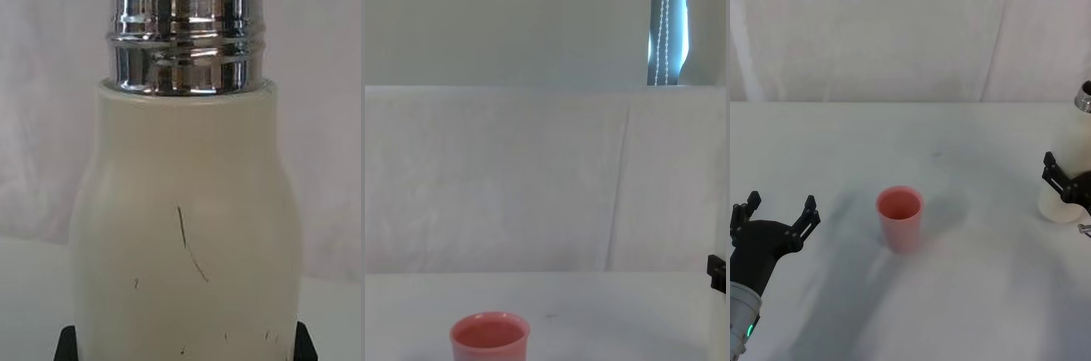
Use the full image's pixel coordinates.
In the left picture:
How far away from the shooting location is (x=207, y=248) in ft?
0.401

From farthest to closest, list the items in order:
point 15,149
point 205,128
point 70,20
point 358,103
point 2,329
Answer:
point 15,149 > point 70,20 > point 358,103 > point 2,329 > point 205,128

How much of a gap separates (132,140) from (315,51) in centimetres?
40.1

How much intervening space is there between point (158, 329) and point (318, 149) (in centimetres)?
40.8

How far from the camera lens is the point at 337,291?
45.5cm

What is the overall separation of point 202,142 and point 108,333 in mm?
59

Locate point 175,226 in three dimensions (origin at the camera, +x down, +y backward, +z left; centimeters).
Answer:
(1.1, -12.1, 0.1)

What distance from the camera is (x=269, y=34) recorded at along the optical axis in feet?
1.581

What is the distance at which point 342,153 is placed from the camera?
1.641 ft

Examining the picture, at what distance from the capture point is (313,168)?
511 mm

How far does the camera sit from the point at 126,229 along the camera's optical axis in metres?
0.124

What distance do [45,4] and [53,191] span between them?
8.21 inches

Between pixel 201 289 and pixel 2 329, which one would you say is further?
pixel 2 329

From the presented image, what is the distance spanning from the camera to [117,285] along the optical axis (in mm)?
129

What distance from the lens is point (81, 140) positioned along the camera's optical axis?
55.7 cm

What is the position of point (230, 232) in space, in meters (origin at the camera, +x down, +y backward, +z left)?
(0.013, -0.123, -0.012)

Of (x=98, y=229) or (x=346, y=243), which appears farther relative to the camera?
(x=346, y=243)
